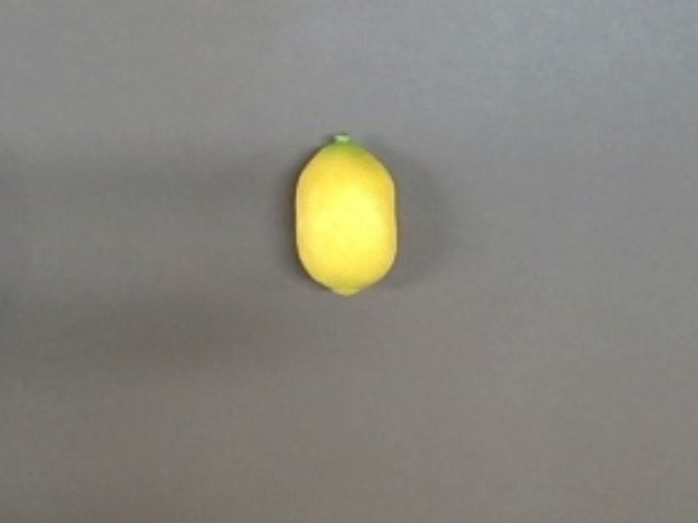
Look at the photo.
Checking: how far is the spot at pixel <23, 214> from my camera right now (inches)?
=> It's roughly 24.2 inches from the lens.
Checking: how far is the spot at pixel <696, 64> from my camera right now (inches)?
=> It's roughly 22.8 inches from the lens.
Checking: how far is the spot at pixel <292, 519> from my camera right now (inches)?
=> It's roughly 25.6 inches from the lens.
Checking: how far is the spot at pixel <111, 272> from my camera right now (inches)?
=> It's roughly 24.4 inches from the lens.
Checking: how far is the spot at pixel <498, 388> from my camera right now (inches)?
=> It's roughly 24.7 inches from the lens.
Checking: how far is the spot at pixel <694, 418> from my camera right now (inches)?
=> It's roughly 24.6 inches from the lens.
